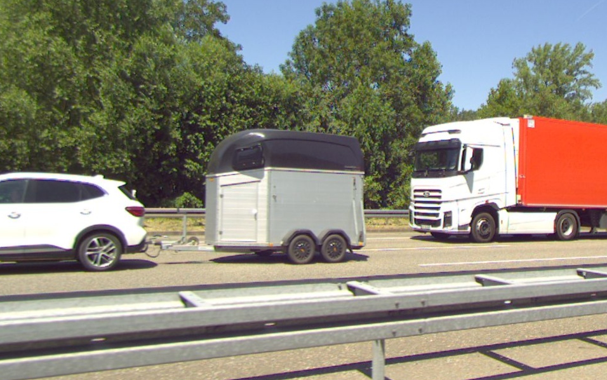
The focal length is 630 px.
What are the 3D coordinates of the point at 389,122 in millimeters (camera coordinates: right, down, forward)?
(4021, -2975, 28656)

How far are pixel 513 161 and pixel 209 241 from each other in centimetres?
1206

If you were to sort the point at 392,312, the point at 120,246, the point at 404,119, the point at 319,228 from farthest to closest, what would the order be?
the point at 404,119
the point at 319,228
the point at 120,246
the point at 392,312

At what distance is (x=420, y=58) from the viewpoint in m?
33.5

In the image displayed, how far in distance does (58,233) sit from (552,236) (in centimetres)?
1555

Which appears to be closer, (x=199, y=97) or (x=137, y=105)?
(x=137, y=105)

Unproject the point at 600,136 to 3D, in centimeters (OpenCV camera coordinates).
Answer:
(1080, -187, 2182)

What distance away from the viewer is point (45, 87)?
2326cm

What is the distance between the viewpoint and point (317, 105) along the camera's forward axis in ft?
93.9

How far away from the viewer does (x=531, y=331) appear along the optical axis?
6.30 meters

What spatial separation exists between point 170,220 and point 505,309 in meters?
8.10

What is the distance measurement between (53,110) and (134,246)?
12.9m

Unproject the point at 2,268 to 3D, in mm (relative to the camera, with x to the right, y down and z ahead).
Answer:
(-5000, 1269, 11004)

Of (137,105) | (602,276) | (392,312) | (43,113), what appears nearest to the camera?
(392,312)

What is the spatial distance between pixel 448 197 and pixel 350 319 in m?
18.1

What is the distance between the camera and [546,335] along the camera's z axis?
6.20 meters

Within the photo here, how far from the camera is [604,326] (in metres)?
6.64

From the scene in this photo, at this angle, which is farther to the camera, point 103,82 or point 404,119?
point 404,119

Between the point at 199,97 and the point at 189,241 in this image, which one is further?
the point at 199,97

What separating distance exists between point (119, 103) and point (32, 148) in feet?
11.2

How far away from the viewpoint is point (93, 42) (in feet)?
74.6

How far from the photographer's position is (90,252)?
11.3 metres

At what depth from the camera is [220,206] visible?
12.2m
